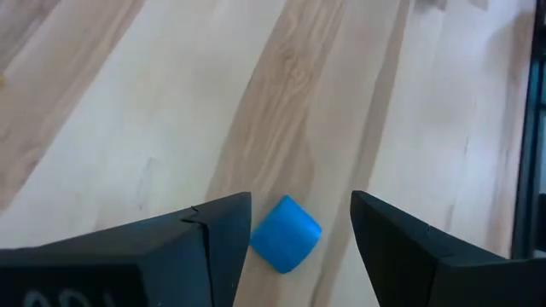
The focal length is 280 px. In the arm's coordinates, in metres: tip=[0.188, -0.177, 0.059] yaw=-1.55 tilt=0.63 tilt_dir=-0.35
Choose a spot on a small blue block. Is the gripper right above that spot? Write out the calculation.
Small blue block: pixel (286, 233)
Where the gripper would land: (268, 210)
Offset right in the image ≈ 0.009 m
Offset up in the image ≈ -0.012 m
Image right, in the arm's axes = (cos(yaw), sin(yaw)) = (cos(-1.55), sin(-1.55)) = (0.021, -1.000)
Image up, in the arm's axes = (-sin(yaw), cos(yaw)) = (1.000, 0.021)
Move = offset right * image right + offset up * image up = 0.009 * (0.021, -1.000) + (-0.012) * (1.000, 0.021) = (-0.012, -0.009) m
New position = tip + move = (0.188, -0.177) + (-0.012, -0.009) = (0.176, -0.186) m
Distance to move = sqrt((-0.012)^2 + (-0.009)^2) = 0.015 m
Lined up (within 0.02 m)? 0.015 < 0.02, so yes
